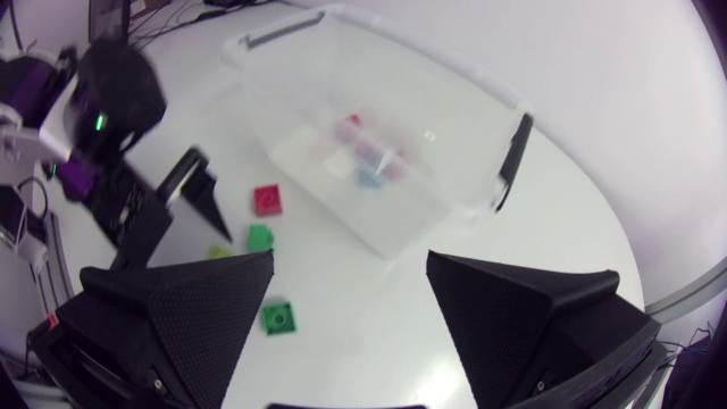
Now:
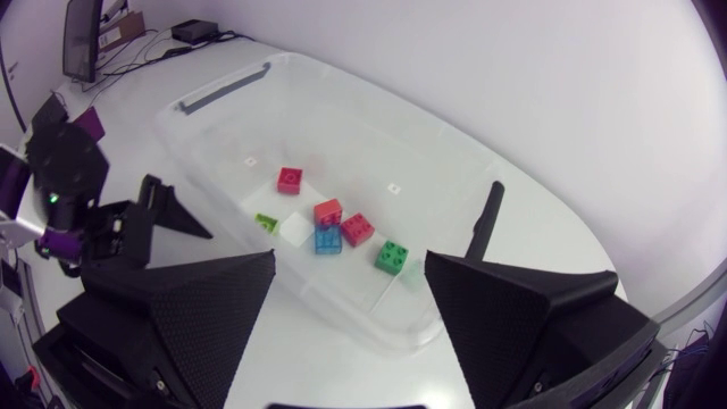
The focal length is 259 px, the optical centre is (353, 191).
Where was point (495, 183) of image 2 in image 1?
[525, 116]
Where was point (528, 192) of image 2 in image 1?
[551, 160]
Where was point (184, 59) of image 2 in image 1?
[218, 21]
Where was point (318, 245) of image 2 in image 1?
[362, 178]
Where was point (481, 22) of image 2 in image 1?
out of view
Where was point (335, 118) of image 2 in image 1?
[383, 63]
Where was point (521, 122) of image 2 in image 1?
[546, 90]
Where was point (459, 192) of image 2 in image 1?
[493, 129]
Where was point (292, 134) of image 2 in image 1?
[339, 79]
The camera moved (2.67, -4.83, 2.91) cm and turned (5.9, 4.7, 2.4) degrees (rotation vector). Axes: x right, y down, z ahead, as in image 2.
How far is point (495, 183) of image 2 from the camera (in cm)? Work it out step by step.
Match in image 1: (525, 116)
Lens distortion: too large to triangulate
Depth ≈ 17.8 cm
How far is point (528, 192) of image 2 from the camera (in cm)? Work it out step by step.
Match in image 1: (551, 160)
Lens distortion: too large to triangulate
Depth ≈ 45.7 cm
